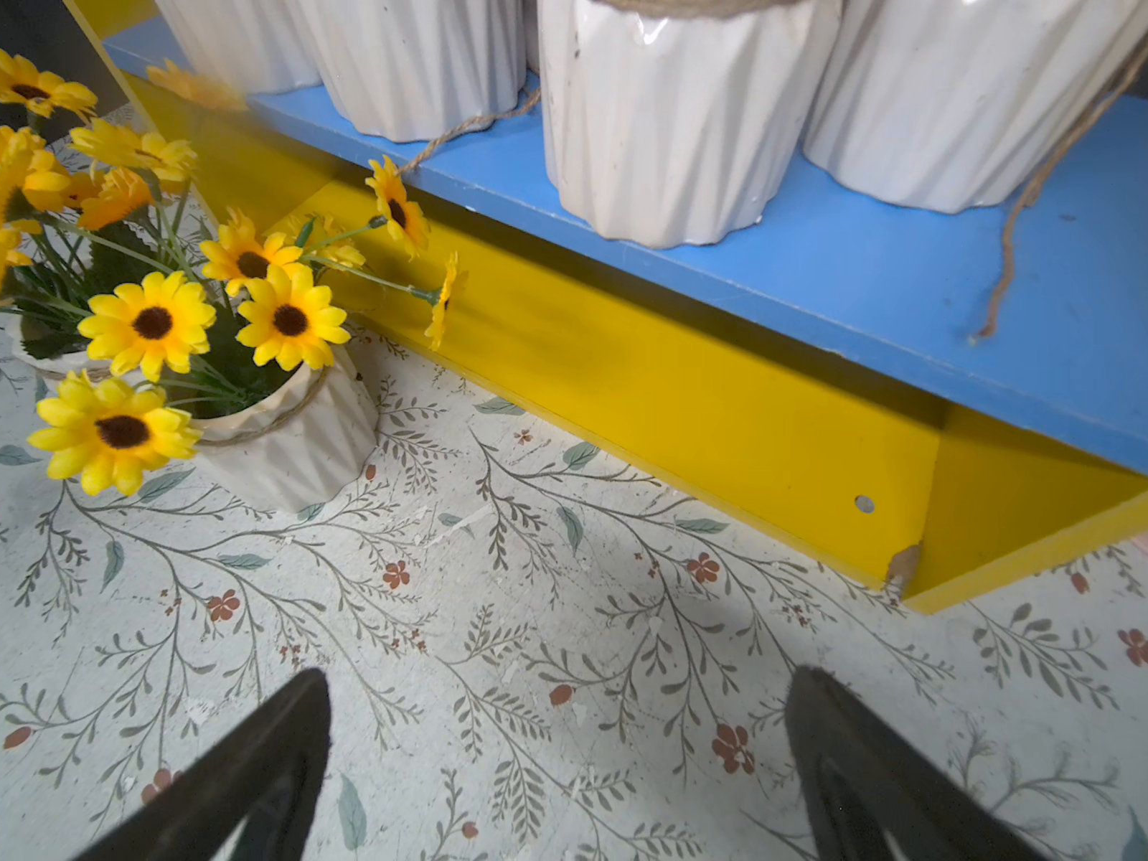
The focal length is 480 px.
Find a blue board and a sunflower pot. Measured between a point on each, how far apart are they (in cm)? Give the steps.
Blue board: at (853, 273), depth ~ 17.1 cm
Sunflower pot: at (422, 64), depth ~ 19.1 cm
Gap across the image ~ 17.9 cm
Depth gap = 19.1 - 17.1 = 2.0 cm
Straight-line distance = sqrt(gap across the image**2 + depth gap**2) = sqrt(17.9**2 + 2.0**2) = 18.0 cm
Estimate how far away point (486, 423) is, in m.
0.312
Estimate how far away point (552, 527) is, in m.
0.276
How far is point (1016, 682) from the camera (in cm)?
23.4
